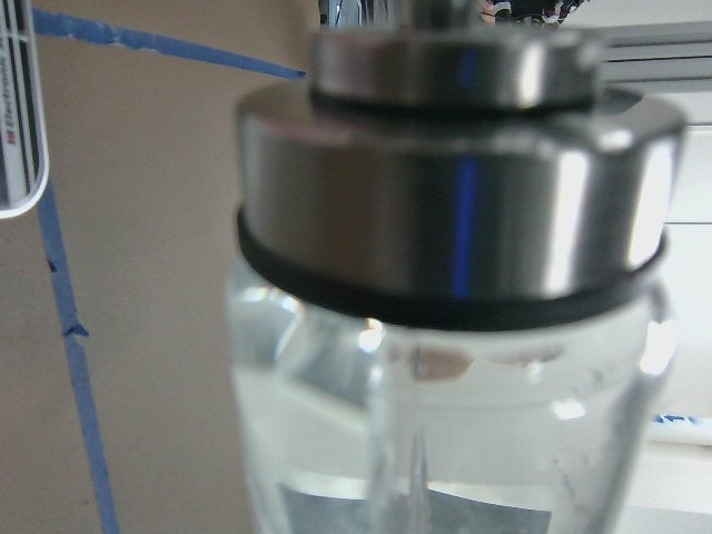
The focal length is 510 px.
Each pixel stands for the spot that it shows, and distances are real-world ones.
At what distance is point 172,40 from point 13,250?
163mm

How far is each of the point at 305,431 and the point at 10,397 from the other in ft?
0.41

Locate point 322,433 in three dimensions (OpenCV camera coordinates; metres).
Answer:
(-0.017, 0.080, 0.245)

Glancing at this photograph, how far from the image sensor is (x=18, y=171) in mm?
173

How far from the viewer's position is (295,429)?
0.25 metres

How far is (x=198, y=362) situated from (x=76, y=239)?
13.1 centimetres

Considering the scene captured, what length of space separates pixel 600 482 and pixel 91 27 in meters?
0.36

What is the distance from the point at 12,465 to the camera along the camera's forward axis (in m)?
0.20

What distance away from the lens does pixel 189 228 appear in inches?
12.55

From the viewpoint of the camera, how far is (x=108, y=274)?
9.80 inches

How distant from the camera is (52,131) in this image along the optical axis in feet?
0.70

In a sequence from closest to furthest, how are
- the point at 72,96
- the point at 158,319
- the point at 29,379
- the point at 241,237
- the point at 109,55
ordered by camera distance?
the point at 29,379, the point at 72,96, the point at 109,55, the point at 158,319, the point at 241,237

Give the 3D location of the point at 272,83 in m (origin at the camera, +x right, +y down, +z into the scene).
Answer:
(-0.073, -0.155, 0.440)

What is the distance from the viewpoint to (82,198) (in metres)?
0.23

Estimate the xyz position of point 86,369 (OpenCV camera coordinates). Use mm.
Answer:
(-124, 48, 235)

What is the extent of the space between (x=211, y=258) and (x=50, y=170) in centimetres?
14.2

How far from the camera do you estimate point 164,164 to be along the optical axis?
291 mm

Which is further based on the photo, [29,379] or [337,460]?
[337,460]

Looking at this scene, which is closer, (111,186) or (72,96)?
(72,96)

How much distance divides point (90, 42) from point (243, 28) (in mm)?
173

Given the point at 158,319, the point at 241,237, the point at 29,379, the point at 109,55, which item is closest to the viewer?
the point at 29,379

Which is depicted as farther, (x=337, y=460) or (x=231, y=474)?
(x=231, y=474)

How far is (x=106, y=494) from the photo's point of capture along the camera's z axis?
0.25 metres
